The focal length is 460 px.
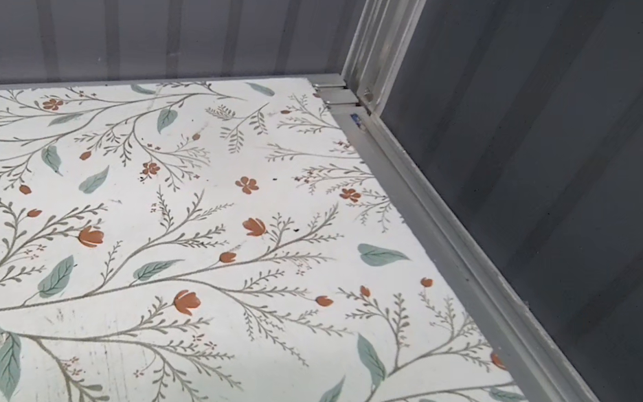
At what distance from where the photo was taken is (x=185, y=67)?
45.0cm

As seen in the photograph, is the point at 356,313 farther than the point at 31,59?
No

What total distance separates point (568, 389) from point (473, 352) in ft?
0.230

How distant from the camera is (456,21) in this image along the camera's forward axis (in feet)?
1.440

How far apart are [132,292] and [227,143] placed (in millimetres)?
153

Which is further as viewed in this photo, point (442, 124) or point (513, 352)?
point (442, 124)

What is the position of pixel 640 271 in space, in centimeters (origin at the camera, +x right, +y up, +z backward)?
(16.7, -4.0, -31.6)

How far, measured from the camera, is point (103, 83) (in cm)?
40.8

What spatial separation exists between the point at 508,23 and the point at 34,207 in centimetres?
35.2

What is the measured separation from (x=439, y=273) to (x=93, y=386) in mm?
217

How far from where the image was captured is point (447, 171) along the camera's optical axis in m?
0.450

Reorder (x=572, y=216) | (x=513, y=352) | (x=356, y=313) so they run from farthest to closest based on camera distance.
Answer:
(x=572, y=216)
(x=513, y=352)
(x=356, y=313)

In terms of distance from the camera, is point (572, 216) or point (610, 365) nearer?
point (610, 365)

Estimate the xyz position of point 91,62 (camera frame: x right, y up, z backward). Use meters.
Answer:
(-0.214, 0.123, -0.406)

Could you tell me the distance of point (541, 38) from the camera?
37.2 centimetres

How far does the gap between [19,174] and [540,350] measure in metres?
0.353

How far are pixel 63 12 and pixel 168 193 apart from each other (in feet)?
0.650

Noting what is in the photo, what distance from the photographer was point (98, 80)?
41.7 centimetres

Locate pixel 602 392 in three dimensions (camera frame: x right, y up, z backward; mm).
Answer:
(161, -112, -332)

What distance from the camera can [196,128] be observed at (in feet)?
1.202

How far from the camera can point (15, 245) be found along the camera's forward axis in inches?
9.39

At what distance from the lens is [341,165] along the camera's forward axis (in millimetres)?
378

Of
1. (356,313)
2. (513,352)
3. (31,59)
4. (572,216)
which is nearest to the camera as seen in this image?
(356,313)
